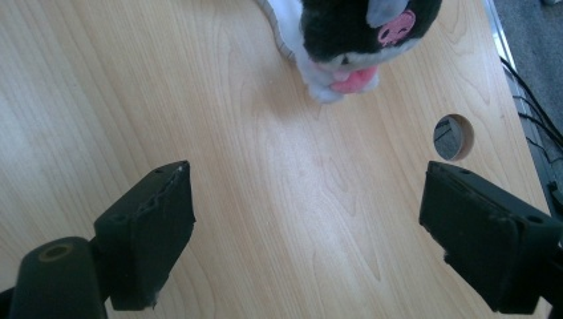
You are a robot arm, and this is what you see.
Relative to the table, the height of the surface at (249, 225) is 0.0 centimeters.
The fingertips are 15.1 centimeters off the table.
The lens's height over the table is 26.0 centimeters.
